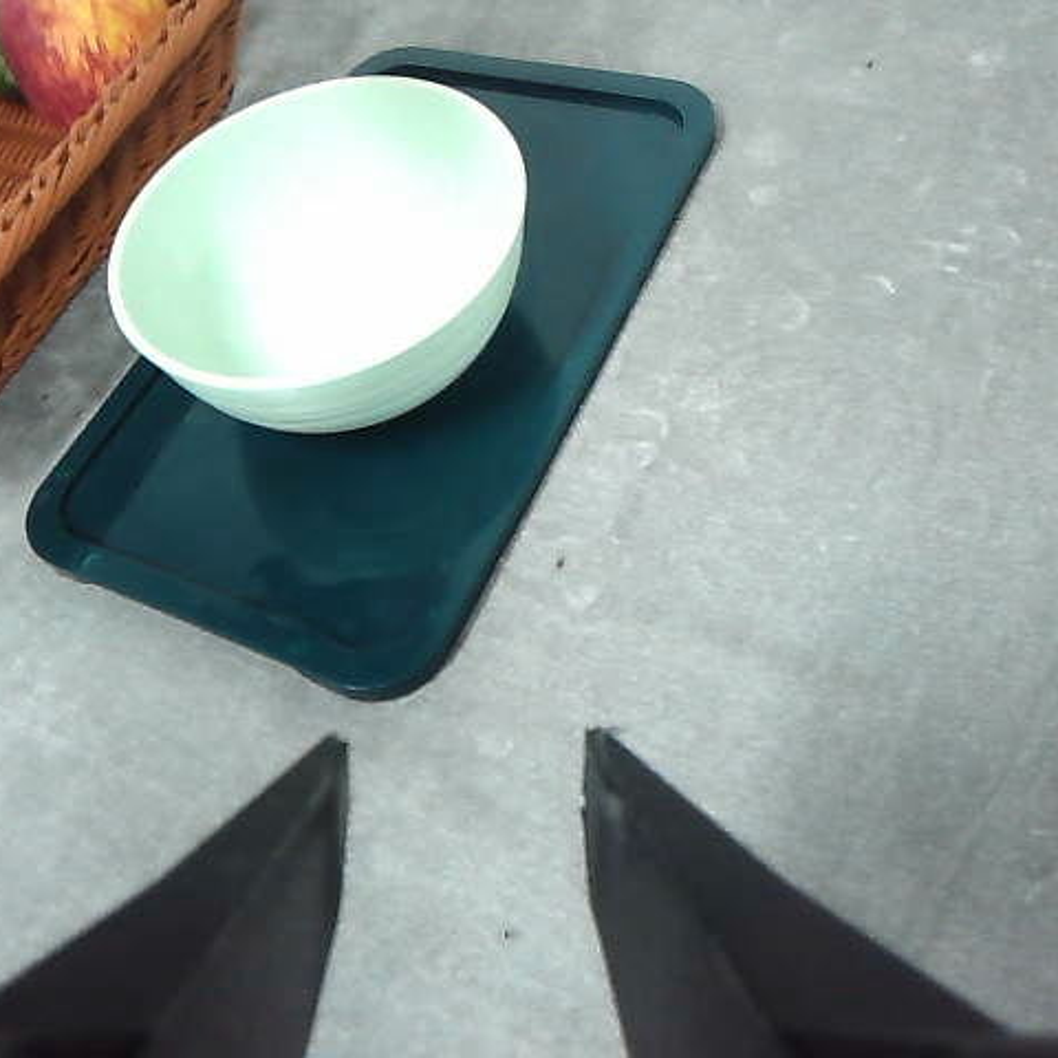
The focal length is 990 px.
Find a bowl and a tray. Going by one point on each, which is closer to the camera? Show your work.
Bowl: at (316, 247), depth ≈ 36.3 cm
Tray: at (380, 532), depth ≈ 31.8 cm
Comparison: 31.8 < 36.3
Closer: tray
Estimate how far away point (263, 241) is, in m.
0.359
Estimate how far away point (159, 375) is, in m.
0.373
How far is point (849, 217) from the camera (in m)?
0.349
